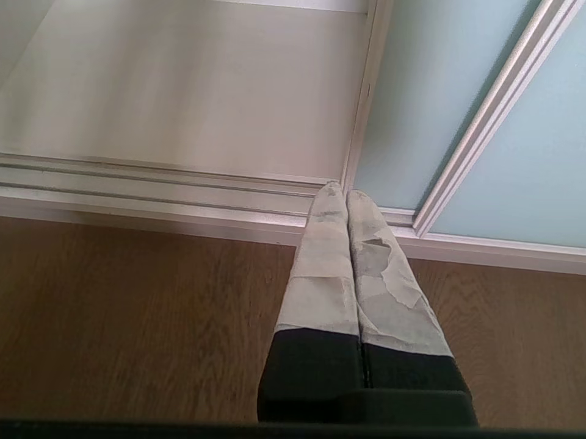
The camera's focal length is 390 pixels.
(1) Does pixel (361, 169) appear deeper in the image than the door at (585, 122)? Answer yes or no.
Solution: yes
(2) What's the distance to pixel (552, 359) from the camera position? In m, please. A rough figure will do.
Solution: 0.66 m
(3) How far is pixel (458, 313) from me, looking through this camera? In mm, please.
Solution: 693 mm
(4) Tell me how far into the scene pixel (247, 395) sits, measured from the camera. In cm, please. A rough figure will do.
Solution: 63 cm
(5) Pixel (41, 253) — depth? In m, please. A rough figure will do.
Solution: 0.73 m
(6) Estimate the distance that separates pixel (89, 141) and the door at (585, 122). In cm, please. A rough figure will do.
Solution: 77 cm
